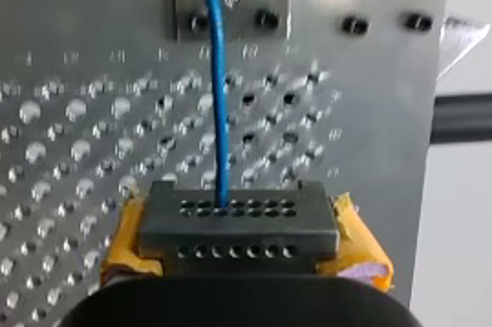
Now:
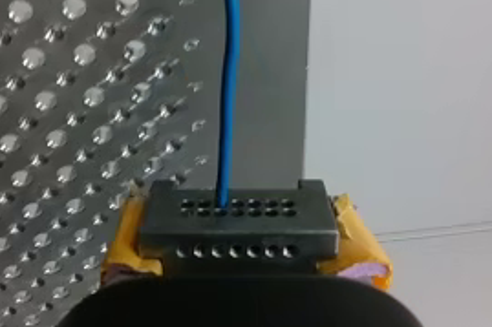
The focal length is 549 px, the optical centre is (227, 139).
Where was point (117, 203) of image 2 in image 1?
out of view
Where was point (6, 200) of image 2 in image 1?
out of view
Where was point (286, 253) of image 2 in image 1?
moved
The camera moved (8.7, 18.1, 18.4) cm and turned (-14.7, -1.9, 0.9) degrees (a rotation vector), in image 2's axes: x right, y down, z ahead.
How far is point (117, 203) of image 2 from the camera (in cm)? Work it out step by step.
Same point in image 1: out of view, so can't triangulate
Depth ≈ 26.6 cm
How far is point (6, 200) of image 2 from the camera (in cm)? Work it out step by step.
Same point in image 1: out of view, so can't triangulate
Depth ≈ 26.0 cm
